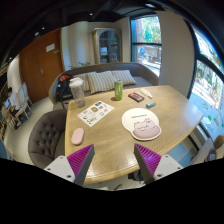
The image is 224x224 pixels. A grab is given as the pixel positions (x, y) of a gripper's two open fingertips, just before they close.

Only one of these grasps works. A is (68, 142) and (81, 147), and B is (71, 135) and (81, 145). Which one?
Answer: B

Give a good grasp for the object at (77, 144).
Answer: [[71, 136], [86, 136]]

